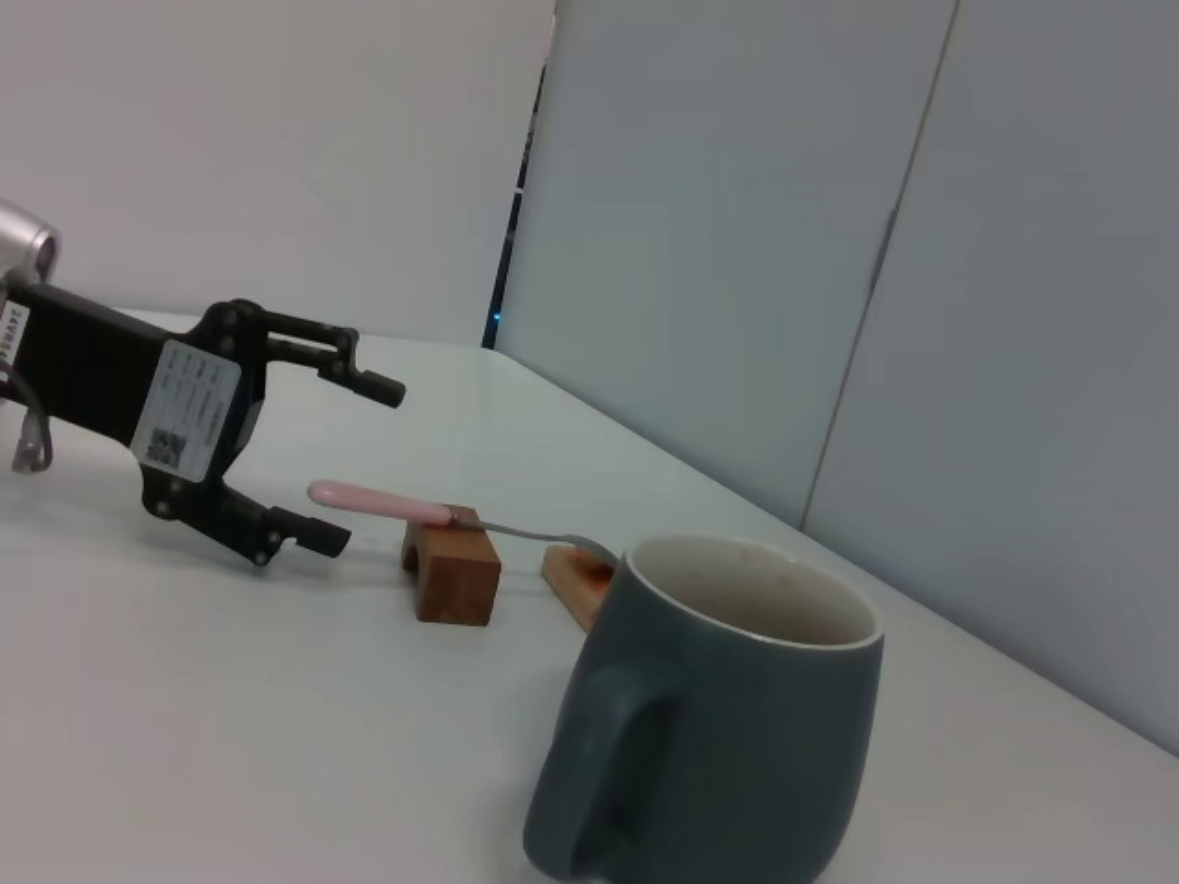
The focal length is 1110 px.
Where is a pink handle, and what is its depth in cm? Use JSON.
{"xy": [338, 496], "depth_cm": 44.9}
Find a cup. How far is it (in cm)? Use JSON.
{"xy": [706, 759], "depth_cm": 29.5}
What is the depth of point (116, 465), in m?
0.521
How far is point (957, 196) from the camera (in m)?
0.604
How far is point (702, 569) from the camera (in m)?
0.356
